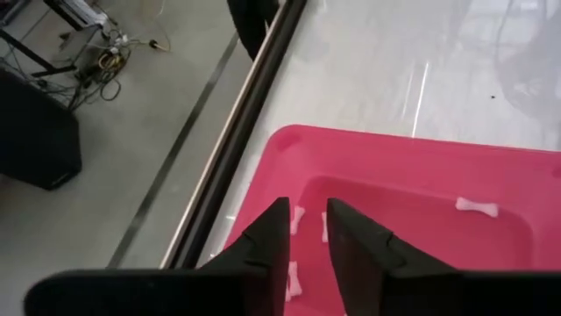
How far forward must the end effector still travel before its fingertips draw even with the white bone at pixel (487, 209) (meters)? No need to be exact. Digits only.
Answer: 0.07
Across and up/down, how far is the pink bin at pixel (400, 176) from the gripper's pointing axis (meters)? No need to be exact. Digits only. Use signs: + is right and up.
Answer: (+0.07, -0.03)
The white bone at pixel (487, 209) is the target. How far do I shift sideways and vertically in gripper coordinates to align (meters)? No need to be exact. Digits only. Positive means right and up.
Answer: (+0.13, -0.04)
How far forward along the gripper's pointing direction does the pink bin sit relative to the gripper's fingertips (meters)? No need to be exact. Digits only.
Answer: 0.09
